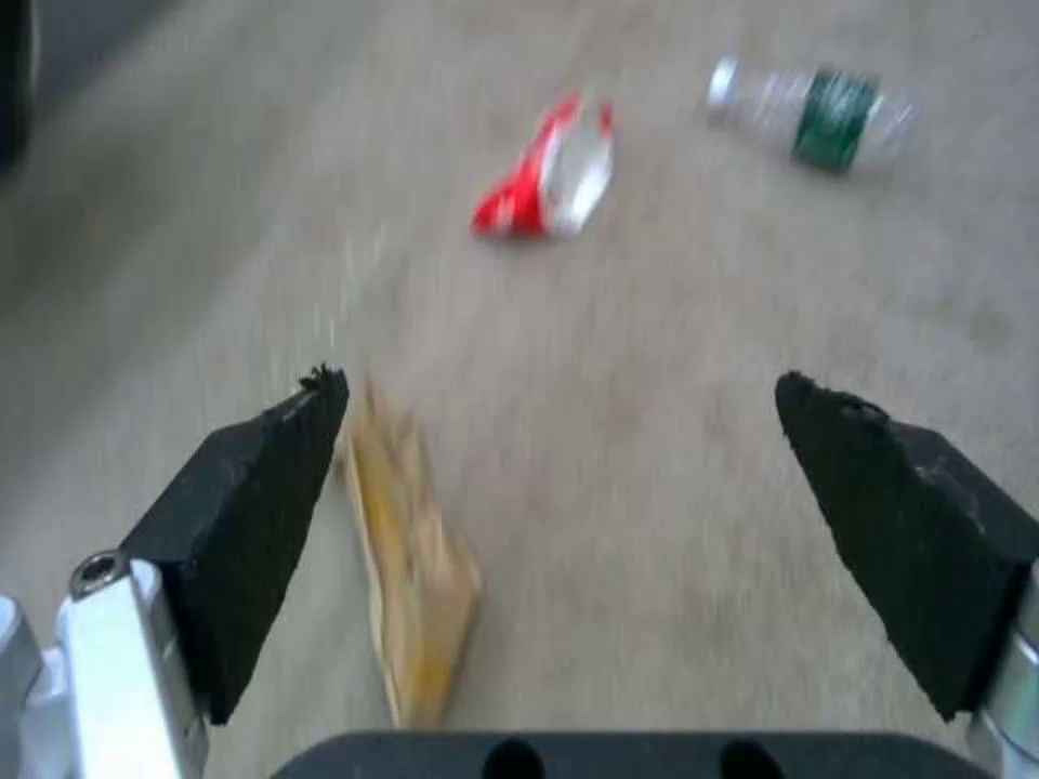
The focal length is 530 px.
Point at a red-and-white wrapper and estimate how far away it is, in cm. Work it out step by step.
Pixel: (553, 190)
Edges: (525, 154), (594, 206)
Size in the image = sqrt((594 - 525)**2 + (206 - 154)**2) = 86 px
True size ~ 7.6 cm
Distance from the camera = focal length * true size / size in the image = 530 * 7.6 / 86 = 46.8 cm
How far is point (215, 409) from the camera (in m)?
0.43
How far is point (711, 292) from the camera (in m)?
0.45
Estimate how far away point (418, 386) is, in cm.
43.0
